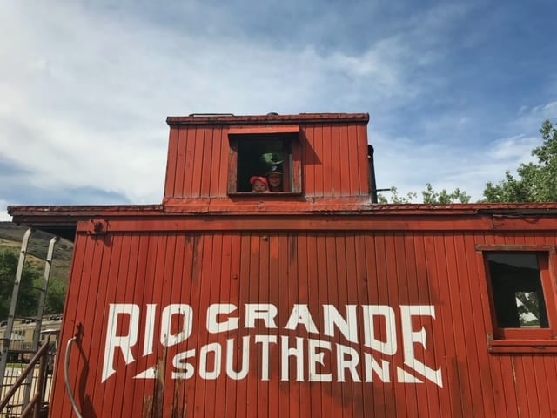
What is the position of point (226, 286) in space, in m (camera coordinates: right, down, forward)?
(-0.88, 1.33, 6.98)

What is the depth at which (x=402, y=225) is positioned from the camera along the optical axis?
7.11m

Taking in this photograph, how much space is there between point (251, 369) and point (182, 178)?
3.69 meters

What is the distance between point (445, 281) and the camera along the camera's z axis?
681 centimetres

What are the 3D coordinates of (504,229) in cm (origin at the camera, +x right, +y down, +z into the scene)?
(385, 35, 698)

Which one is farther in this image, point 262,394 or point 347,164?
point 347,164

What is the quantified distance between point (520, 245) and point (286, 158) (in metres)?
4.39

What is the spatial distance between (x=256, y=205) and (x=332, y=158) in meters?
1.74

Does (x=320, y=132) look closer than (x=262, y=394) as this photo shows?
No

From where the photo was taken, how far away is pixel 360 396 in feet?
20.9

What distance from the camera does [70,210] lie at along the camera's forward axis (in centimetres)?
752

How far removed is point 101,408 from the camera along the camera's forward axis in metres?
6.54

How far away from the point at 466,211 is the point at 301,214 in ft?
9.32

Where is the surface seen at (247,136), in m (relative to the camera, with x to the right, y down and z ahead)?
(-0.60, -1.42, 8.00)

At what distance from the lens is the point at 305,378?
6.48m

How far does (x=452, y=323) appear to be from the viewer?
6613 millimetres

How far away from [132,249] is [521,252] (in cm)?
674

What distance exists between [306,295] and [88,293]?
3.77 meters

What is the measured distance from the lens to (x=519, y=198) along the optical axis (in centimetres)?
2838

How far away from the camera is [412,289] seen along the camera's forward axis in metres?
6.80
